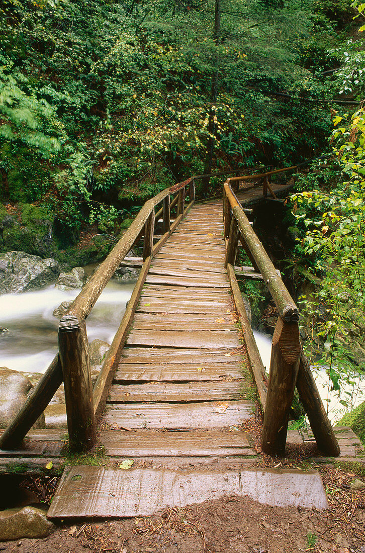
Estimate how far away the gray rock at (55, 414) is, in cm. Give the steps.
Edge pixels: (55, 404), (55, 428)
Real span: about 30.8 cm
Span in pixels = 428 - 404 = 24 px
Focal length: about 300 px
Distance = focal length * real span / span in pixels = 300 * 30.8 / 24 = 385.0 cm
